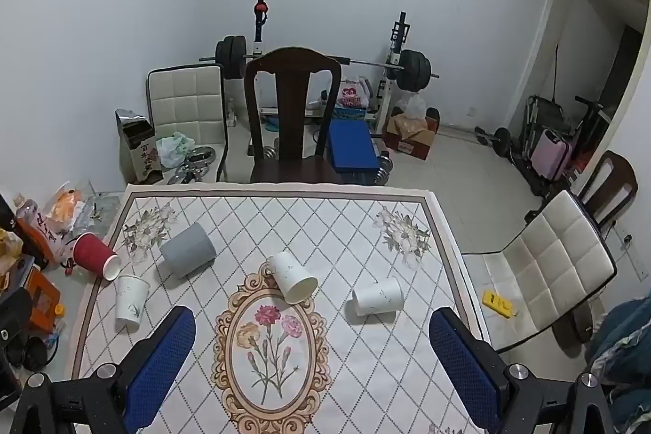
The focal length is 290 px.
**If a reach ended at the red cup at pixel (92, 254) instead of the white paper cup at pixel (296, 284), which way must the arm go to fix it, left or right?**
right

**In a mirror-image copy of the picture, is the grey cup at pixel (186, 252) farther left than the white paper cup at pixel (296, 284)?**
no

